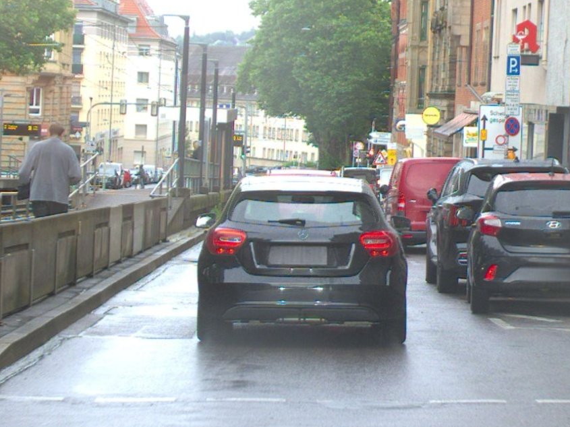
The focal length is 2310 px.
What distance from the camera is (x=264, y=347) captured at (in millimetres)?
18651

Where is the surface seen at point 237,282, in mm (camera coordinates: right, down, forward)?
(-379, 555, 18625)

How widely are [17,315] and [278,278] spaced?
2.11m

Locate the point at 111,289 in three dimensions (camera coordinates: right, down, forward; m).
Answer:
(-1.75, 0.76, 23.48)

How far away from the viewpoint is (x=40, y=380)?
15082mm

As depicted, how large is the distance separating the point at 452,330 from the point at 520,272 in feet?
12.5

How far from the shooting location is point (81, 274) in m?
23.7

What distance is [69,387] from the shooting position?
1448 centimetres

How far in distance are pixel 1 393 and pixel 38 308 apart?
584 cm

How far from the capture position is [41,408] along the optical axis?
13232mm

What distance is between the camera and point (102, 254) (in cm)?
2592

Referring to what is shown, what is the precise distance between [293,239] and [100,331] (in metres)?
2.06

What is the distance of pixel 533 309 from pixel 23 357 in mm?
8684

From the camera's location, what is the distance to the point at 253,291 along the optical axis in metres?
18.6

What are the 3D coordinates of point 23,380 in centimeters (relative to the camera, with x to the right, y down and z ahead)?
(-168, 106, 1493)

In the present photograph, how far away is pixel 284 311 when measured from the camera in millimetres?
18656

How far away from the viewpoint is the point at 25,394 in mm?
13942
